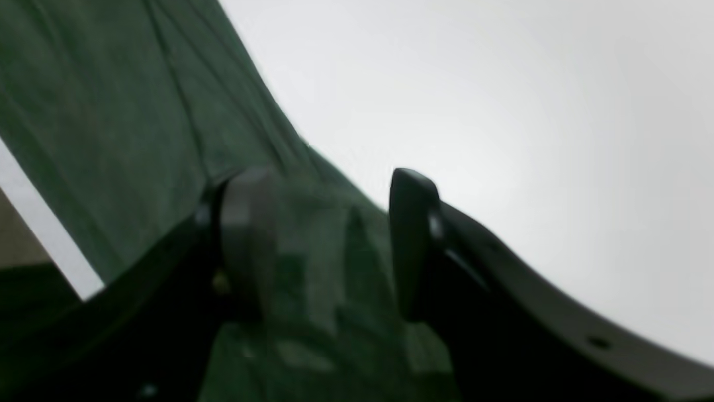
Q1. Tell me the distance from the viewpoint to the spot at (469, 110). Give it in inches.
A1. Its depth is about 7.8 in.

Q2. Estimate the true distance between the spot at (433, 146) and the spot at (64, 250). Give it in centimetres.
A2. Roughly 22.3 cm in a straight line.

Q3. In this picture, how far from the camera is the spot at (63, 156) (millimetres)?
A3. It's 211 mm away.

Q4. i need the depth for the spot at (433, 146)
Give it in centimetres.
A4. I'd say 19.6 cm.

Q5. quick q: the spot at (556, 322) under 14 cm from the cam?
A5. yes

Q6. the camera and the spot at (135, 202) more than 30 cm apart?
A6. no

